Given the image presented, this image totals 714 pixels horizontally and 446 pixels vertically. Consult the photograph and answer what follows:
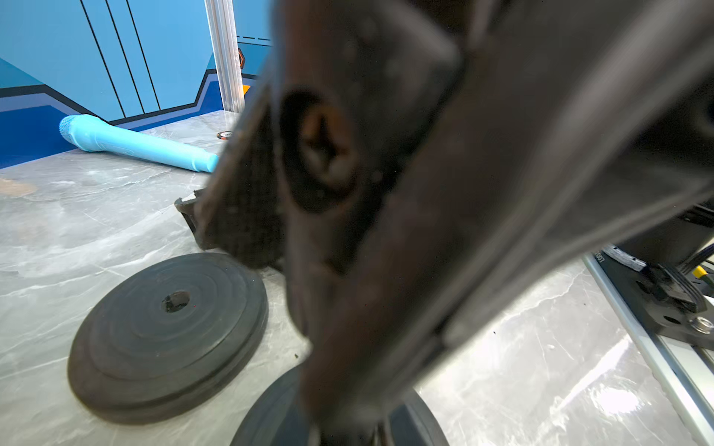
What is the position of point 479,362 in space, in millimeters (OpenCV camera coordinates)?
(92, 95, 176)

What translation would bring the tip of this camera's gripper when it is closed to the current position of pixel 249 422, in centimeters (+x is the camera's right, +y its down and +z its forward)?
(-5.4, 5.2, 3.8)

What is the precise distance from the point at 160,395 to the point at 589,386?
26.6 centimetres

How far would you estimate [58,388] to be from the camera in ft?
0.47

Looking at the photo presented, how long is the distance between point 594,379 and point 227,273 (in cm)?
27.2

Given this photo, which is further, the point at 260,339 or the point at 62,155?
the point at 62,155

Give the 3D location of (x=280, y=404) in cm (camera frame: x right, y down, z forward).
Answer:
(-3.8, 9.6, 13.8)

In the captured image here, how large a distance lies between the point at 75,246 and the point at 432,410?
0.32m

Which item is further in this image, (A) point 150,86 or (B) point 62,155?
(A) point 150,86

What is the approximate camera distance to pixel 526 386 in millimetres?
166

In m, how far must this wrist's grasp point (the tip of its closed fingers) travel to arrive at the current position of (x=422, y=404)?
0.08

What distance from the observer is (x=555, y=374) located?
0.571 feet

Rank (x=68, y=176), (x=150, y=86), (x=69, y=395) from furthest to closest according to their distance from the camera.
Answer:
(x=150, y=86), (x=68, y=176), (x=69, y=395)

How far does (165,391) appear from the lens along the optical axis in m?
0.13

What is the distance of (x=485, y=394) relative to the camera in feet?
0.52

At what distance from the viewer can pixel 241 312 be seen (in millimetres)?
168

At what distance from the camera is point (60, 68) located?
0.38 m

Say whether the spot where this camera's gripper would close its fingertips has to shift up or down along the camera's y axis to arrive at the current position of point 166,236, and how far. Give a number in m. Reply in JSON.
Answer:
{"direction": "up", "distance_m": 0.033}

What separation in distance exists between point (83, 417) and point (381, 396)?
184 millimetres

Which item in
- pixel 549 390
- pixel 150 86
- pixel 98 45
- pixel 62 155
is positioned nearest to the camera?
pixel 549 390

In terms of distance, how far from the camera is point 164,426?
0.13 metres

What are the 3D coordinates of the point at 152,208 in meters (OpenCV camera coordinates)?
(-0.224, -0.011, 0.284)

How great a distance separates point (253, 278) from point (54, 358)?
4.76 inches

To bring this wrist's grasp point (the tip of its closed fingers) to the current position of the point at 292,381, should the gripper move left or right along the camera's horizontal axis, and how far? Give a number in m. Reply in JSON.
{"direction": "left", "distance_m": 0.034}

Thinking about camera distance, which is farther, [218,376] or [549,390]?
[549,390]

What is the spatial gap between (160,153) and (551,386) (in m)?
0.48

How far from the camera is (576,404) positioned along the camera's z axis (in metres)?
0.16
